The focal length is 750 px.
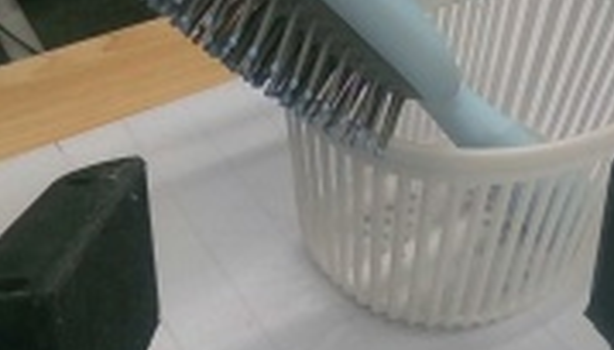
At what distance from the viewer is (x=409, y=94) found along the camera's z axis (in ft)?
0.657

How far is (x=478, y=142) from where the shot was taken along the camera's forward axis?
224mm

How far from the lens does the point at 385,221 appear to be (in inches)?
9.28

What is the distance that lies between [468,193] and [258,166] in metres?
0.138

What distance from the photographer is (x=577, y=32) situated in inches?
11.63

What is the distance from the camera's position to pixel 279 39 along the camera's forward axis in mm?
175

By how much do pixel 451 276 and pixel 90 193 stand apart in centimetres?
16.7

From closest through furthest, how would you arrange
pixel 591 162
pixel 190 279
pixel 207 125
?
pixel 591 162 → pixel 190 279 → pixel 207 125

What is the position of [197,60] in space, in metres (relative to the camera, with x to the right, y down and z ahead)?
(-0.060, -0.062, 0.423)

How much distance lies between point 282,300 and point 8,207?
0.126m

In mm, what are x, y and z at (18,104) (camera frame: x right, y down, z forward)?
(-149, -35, 396)

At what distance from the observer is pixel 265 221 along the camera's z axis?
0.311m

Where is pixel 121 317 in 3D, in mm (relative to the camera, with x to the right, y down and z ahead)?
(-24, 18, 95)

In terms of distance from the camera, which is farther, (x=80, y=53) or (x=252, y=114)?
(x=80, y=53)

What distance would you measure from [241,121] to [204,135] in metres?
0.019

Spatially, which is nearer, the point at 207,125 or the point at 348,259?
the point at 348,259

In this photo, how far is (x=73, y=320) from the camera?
0.260 ft

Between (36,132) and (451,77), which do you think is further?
(36,132)

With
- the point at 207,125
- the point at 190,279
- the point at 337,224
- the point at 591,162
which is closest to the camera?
the point at 591,162

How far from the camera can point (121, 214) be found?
0.097 metres

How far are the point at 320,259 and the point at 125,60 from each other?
0.663 feet

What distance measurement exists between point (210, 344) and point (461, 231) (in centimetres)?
10.1

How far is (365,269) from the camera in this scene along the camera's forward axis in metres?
0.258
